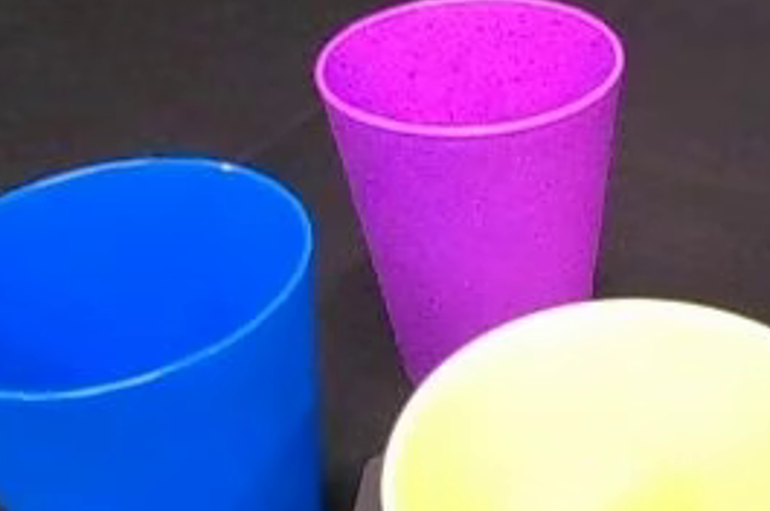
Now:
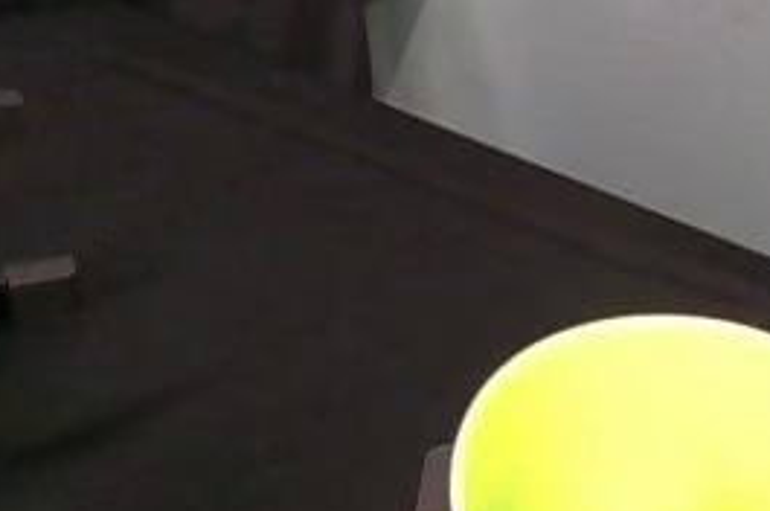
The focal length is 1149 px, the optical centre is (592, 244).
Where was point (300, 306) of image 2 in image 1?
out of view
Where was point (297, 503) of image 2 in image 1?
[128, 97]
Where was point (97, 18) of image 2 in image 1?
out of view
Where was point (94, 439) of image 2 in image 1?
out of view
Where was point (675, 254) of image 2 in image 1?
out of view
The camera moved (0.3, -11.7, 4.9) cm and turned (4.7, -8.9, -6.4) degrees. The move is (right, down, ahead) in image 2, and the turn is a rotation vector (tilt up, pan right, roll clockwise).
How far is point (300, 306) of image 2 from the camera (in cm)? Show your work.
Match in image 1: out of view, so can't triangulate
Depth by eye ≈ 47.3 cm
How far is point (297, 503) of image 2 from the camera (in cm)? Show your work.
Match in image 1: (128, 97)
Lens distortion: small
Without the rotation = (128, 97) rotated by (-4.7, 8.9, 6.4) degrees = (340, 158)
Disparity in y = 158 − 503 = -345 px
Pixels from centre = 158 − 244 = -86 px
Depth = (focal length × move down − pixels from centre × move ahead) / disparity = (1149 × (-11.7) − (-86) × 4.9) / (-345) = (-13443.3 − (-421.4)) / (-345) = -13021.9 / (-345) = 37.7 cm
